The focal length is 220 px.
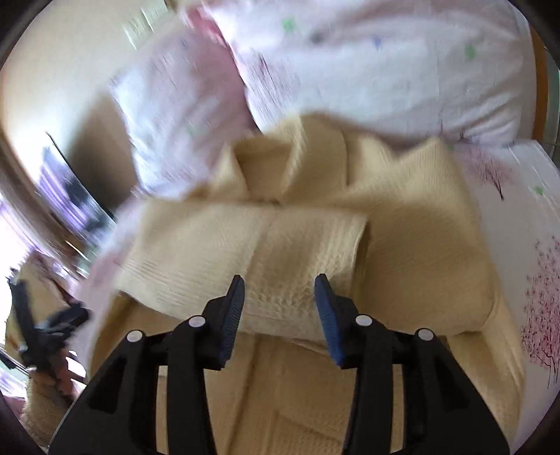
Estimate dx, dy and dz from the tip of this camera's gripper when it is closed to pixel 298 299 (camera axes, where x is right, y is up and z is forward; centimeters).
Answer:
(1.1, -0.7, 0.7)

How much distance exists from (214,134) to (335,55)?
10.99 inches

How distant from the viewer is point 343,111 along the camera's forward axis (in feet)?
0.933

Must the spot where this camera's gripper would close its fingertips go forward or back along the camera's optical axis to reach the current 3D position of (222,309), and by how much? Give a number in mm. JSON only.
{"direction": "back", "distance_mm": 41}

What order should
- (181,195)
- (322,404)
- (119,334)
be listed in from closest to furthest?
(322,404) → (119,334) → (181,195)

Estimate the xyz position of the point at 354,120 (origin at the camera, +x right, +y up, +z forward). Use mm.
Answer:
(114, 171, 288)

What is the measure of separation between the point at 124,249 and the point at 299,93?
0.511 m

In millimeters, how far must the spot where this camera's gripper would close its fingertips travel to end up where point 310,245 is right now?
42

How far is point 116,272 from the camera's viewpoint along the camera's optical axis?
0.388 meters

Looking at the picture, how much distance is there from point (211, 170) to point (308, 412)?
44.9 cm

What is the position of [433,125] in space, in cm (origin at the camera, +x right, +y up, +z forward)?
(23.5, 16.2, 24.0)

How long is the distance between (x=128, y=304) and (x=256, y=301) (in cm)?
25.1

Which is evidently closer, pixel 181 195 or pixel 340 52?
pixel 340 52

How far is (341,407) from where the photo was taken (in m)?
0.118

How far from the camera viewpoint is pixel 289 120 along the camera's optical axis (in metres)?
0.338

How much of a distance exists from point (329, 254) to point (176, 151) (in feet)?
1.460

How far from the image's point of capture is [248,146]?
14.73 inches

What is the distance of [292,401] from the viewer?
133mm

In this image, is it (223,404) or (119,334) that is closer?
(223,404)

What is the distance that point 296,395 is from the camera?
13.6 centimetres

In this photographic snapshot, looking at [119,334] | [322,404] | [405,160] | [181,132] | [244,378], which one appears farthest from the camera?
[181,132]

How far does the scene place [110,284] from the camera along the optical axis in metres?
0.372

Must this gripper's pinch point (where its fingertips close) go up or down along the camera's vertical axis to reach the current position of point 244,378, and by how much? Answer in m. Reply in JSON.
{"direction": "down", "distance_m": 0.088}

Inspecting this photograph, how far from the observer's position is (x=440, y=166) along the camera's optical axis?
0.166 meters

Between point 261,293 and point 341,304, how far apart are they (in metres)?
0.070

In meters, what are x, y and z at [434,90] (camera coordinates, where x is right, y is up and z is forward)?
(0.210, 0.193, 0.191)

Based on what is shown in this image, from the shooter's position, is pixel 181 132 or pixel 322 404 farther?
pixel 181 132
